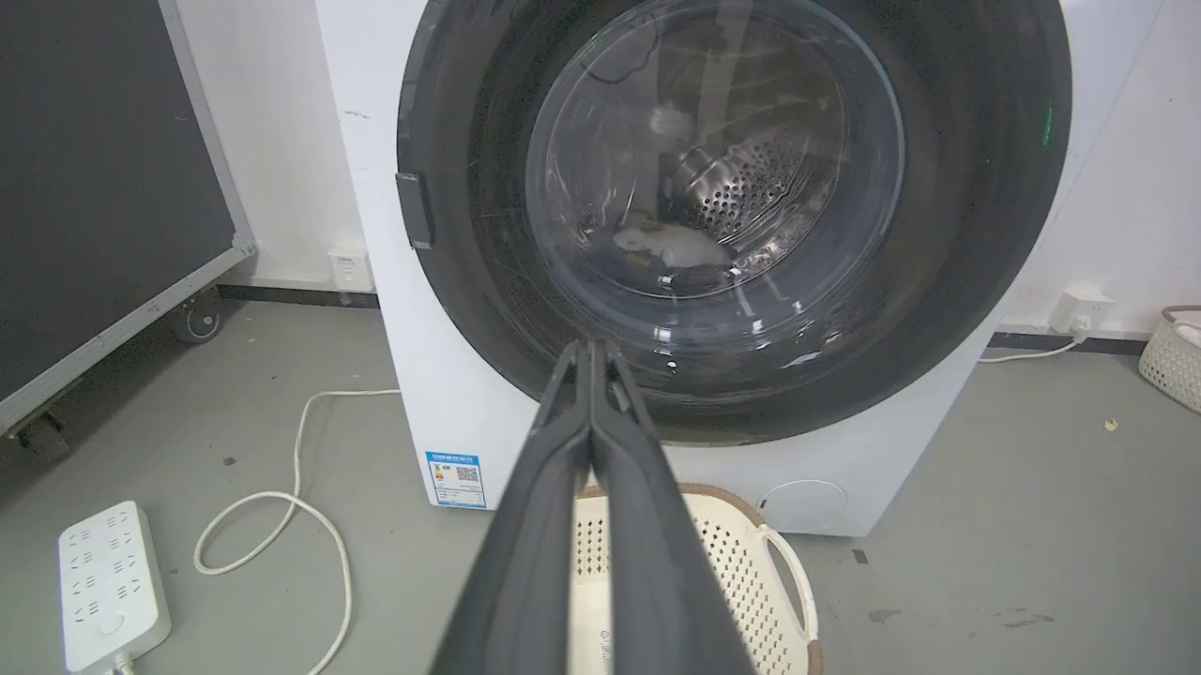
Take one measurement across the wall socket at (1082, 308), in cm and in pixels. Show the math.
Physical size ≈ 10.9 cm
Edges: (1068, 333), (1094, 289)
Size in pixels = √((1094 − 1068)² + (333 − 289)²) = 51 px
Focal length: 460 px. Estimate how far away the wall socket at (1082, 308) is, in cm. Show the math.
Depth = focal length × physical size / size in pixels = 460 × 10.9 / 51 = 98.3 cm
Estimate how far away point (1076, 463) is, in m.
0.764
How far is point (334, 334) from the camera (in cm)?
105.4
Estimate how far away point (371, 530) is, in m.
0.642
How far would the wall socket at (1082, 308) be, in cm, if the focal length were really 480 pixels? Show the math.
Depth = focal length × physical size / size in pixels = 480 × 10.9 / 51 = 102.6 cm
